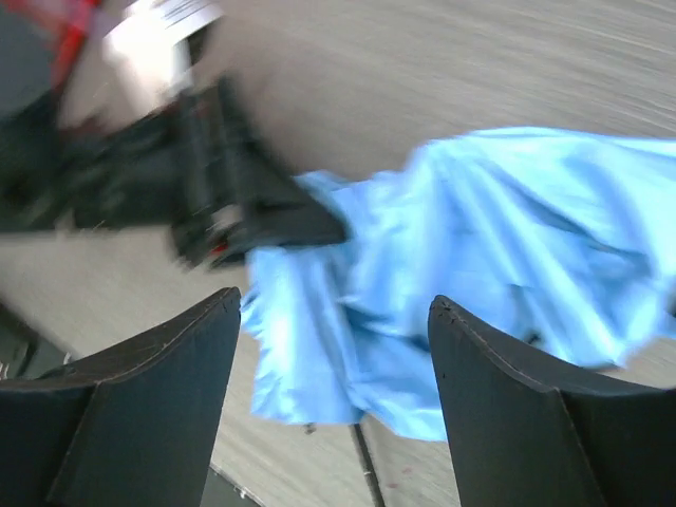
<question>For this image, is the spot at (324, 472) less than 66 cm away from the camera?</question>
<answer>yes</answer>
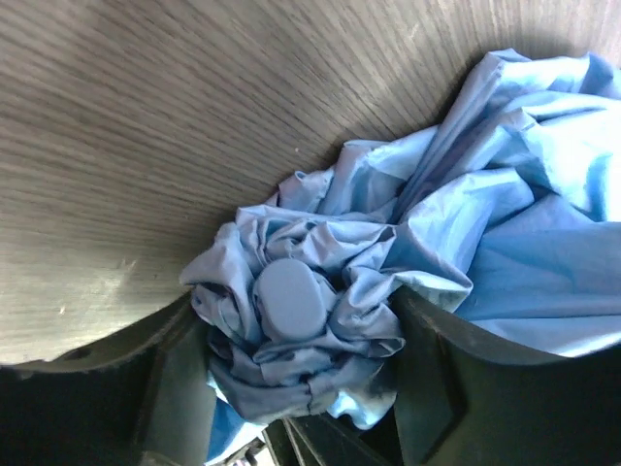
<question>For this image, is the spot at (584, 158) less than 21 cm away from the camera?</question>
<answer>yes</answer>
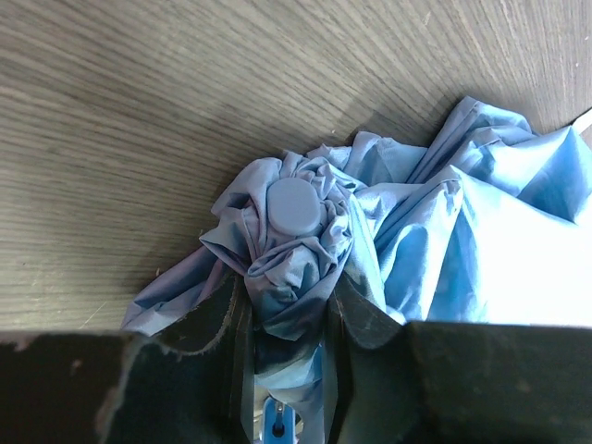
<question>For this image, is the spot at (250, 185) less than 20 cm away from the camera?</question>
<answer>yes</answer>
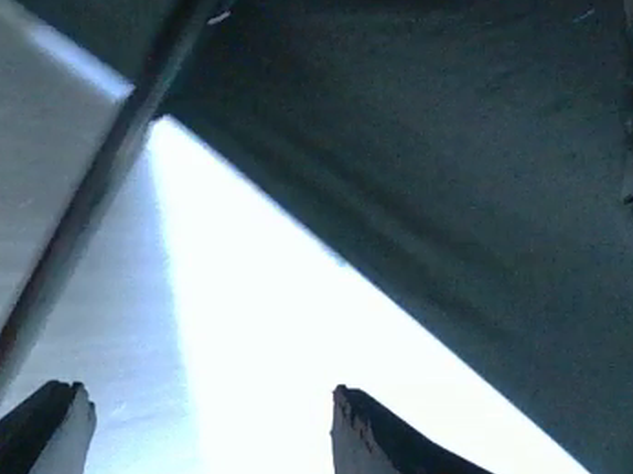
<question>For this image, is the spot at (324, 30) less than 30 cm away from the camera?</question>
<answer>no</answer>
